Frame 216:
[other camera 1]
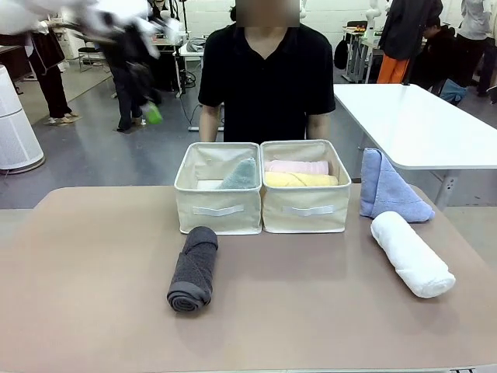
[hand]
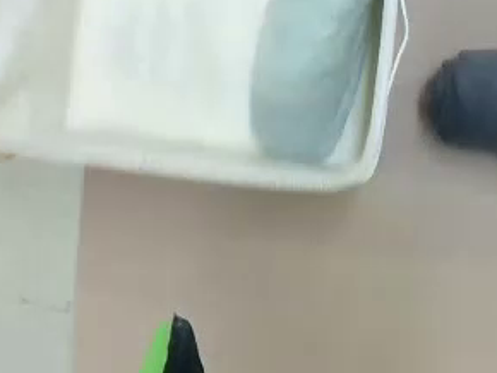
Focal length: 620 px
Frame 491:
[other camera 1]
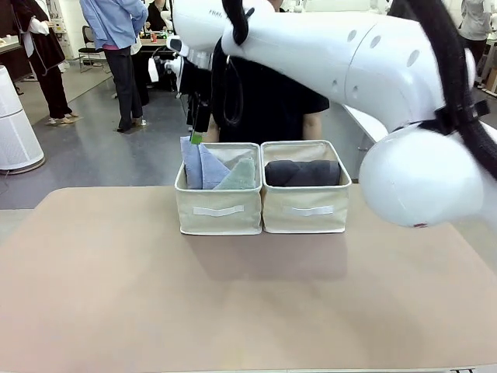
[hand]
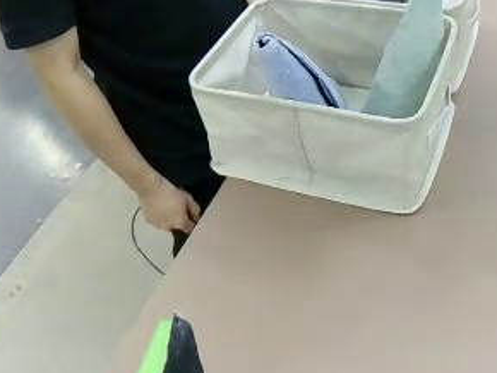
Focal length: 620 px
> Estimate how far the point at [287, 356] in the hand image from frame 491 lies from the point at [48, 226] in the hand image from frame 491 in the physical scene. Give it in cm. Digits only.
158.7
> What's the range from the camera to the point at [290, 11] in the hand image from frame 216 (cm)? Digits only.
36.9
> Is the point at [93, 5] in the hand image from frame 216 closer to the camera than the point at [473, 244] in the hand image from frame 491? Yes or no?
yes
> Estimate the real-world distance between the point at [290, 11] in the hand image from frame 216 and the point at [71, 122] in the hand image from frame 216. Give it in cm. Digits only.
24.1
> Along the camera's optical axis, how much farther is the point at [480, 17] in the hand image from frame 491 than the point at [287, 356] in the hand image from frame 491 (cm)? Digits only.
34.2
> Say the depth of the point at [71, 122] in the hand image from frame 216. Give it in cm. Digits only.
52.1
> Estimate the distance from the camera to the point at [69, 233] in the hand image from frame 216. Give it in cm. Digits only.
147.8
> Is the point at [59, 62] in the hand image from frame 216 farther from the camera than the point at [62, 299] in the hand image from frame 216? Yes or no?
no
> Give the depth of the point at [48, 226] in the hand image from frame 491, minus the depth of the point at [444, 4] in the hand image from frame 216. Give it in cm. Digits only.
155.9
